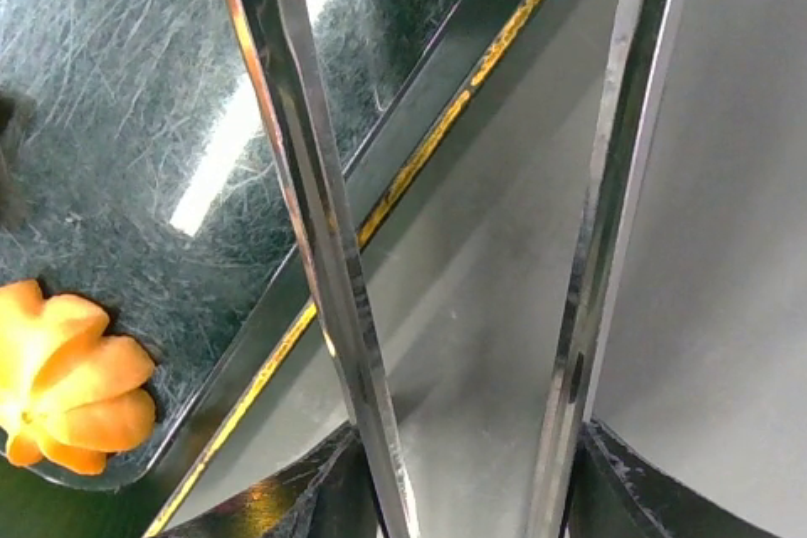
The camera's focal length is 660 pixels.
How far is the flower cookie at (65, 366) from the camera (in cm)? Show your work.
Actual size ≈ 3.1 cm
Edges: (3, 429), (110, 322)
Size in pixels = √((110 − 3)² + (429 − 322)²) = 151 px
Distance from the camera = focal length × actual size ÷ size in pixels = 660 × 3.1 ÷ 151 = 13.5 cm
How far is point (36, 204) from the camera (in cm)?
13.0
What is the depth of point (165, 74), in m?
0.118
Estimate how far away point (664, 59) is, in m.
0.118
